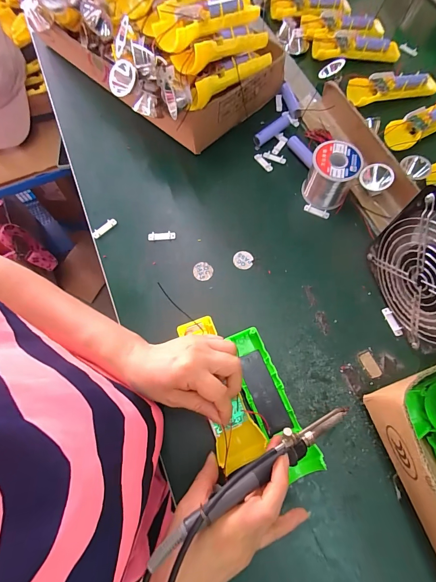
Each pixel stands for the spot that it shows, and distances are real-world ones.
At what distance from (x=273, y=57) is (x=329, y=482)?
0.577m

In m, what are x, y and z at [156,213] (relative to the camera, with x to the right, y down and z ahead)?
(-0.089, -0.113, 0.443)

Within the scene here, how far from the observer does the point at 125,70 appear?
412mm

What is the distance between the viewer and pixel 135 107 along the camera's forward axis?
413 millimetres

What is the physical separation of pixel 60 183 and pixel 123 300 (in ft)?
3.042

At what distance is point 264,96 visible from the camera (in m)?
0.488

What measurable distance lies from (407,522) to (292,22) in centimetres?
81.9

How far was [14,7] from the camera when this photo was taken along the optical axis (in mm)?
728

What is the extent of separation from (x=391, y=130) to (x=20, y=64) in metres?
0.769

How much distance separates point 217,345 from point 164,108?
345 mm

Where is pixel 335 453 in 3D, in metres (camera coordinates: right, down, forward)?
(0.129, 0.176, 0.316)

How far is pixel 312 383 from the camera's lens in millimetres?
345

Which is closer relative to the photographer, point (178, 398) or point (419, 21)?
point (178, 398)

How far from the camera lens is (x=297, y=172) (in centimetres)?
45.4

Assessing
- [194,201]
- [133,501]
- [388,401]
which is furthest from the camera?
[194,201]

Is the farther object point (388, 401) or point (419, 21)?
point (419, 21)

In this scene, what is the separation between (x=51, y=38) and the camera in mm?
540

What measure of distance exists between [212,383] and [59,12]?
62.8 centimetres

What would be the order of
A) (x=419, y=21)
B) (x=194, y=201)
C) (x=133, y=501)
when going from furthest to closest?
(x=419, y=21) → (x=194, y=201) → (x=133, y=501)

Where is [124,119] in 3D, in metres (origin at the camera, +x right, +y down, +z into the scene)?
(-0.161, -0.298, 0.527)

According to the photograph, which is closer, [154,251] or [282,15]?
[154,251]

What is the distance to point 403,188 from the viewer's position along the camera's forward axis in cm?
40.5

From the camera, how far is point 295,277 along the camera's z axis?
394 mm
